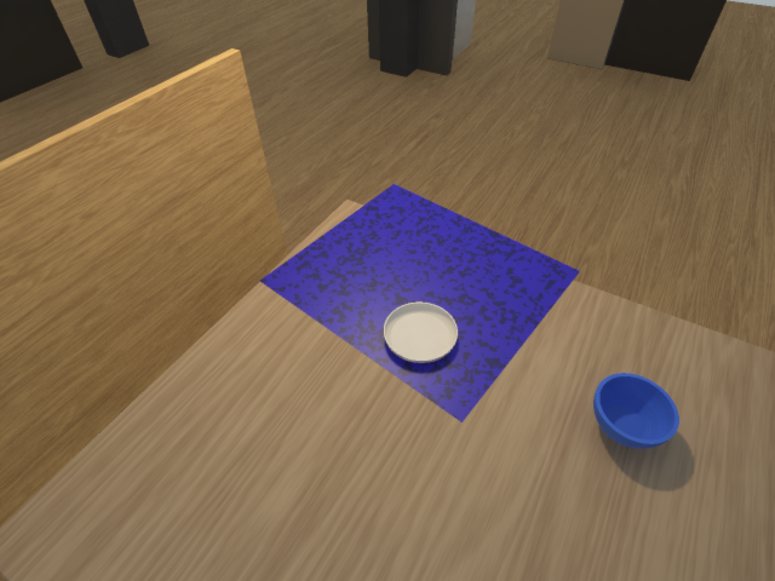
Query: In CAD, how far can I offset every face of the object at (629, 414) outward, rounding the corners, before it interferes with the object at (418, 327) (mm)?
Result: 194 mm
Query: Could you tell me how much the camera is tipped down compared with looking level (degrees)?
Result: 47 degrees
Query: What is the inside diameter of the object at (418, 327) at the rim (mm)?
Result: 107 mm
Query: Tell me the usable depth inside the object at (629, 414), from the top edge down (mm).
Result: 43 mm
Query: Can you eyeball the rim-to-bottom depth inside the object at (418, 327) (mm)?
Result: 14 mm
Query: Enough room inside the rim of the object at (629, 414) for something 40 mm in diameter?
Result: Yep
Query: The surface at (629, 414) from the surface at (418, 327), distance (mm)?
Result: 309 mm
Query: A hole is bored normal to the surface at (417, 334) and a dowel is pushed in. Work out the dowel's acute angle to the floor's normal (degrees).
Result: 0 degrees
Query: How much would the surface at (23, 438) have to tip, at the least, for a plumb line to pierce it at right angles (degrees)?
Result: 90 degrees
